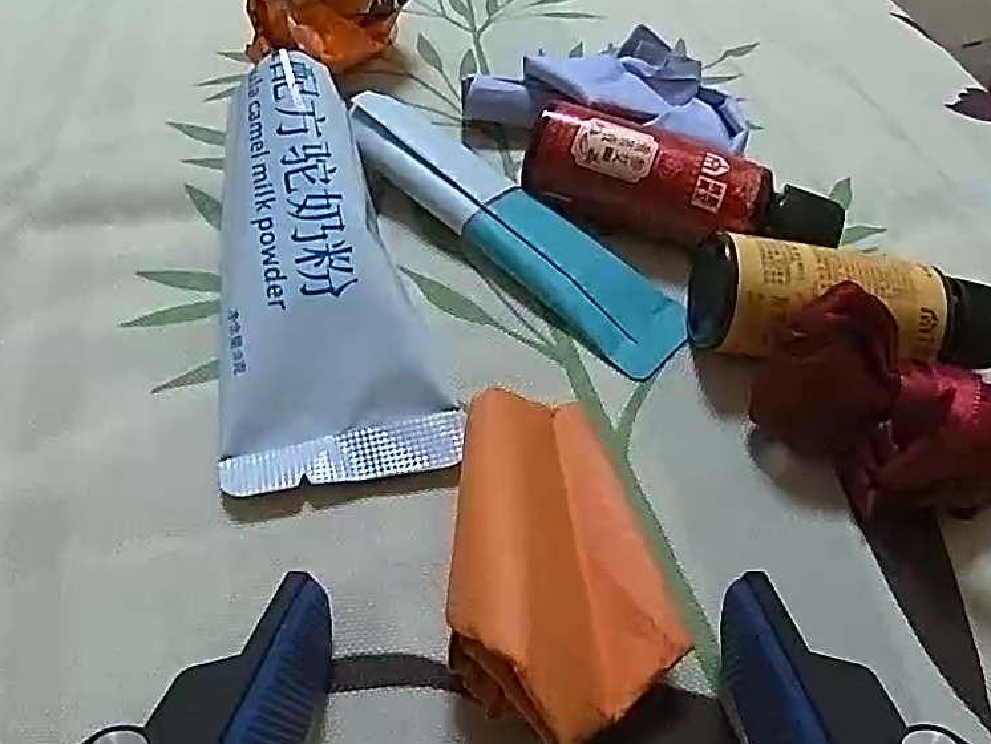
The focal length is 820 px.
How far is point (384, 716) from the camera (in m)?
0.11
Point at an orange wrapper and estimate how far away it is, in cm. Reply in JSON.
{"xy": [330, 0], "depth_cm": 18.5}
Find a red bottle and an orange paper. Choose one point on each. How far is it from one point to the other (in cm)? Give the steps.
Red bottle: at (603, 168), depth ~ 16.9 cm
Orange paper: at (559, 611), depth ~ 10.5 cm
Offset across the image ~ 7.7 cm
Depth offset = 16.9 - 10.5 = 6.4 cm
Straight-line distance = sqrt(offset across the image**2 + depth offset**2) = sqrt(7.7**2 + 6.4**2) = 10.0 cm
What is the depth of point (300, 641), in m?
0.10
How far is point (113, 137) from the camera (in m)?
0.19
